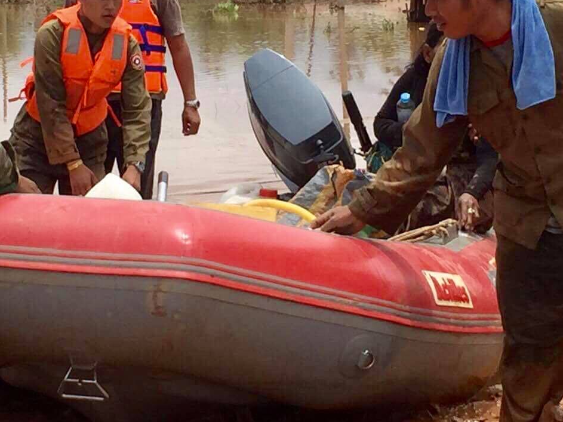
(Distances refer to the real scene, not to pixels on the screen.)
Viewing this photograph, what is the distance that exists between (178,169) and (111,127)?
455 cm

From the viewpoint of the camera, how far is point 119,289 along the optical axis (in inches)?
139

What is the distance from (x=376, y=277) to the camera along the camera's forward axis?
3963 mm

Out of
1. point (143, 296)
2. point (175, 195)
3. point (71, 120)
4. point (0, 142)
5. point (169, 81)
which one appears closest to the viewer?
point (143, 296)

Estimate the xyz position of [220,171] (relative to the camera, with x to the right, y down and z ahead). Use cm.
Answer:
(-47, -31, 1031)

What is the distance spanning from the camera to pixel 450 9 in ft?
12.1

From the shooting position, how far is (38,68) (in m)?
5.51

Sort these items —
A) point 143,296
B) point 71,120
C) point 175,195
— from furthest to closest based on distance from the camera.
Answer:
point 175,195, point 71,120, point 143,296

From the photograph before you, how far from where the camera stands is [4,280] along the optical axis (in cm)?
364

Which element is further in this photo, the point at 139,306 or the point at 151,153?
the point at 151,153

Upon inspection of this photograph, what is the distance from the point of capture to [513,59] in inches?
147

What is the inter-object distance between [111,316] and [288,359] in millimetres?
530

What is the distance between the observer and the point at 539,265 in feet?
13.0

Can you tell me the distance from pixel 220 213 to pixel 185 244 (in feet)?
0.80

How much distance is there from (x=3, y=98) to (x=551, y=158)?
11.8 metres

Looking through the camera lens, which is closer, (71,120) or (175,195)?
(71,120)

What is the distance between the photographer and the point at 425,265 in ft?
14.2

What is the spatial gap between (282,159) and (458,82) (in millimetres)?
2895

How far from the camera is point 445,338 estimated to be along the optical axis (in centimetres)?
423

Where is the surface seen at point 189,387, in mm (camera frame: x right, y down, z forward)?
(-262, 501, 3850)

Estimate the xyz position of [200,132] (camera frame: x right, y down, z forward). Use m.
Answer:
(-0.76, -0.74, 12.52)

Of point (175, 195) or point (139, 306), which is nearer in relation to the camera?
point (139, 306)

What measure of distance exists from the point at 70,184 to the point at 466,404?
6.42 feet
